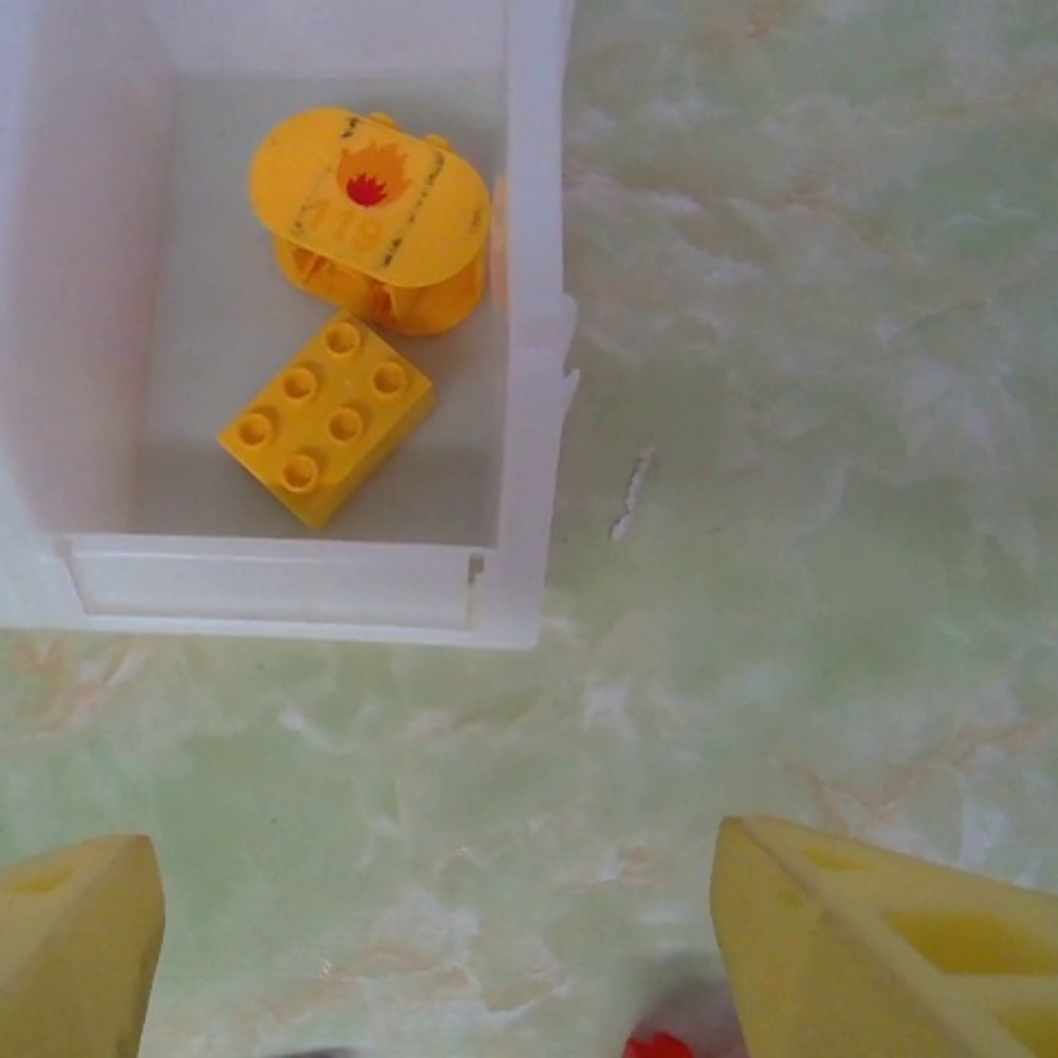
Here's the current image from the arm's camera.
Q1. Once the photo is flipped left to right, which side of the frame holds the white container at (95, 307), right or left?
a: right
b: left
A1. a

Q2. With x increasing rightward, is the step dx from the white container at (95, 307) to the image centre positive?
a: no
b: yes
A2. b

